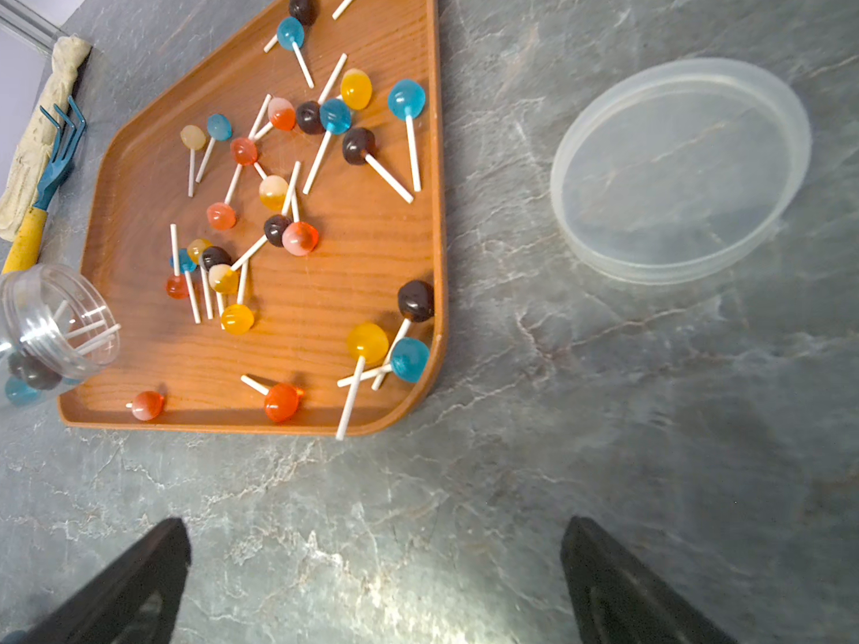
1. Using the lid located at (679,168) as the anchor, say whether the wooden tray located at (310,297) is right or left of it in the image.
left
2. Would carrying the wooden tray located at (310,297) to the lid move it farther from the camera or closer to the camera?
closer
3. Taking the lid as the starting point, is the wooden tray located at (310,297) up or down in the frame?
down
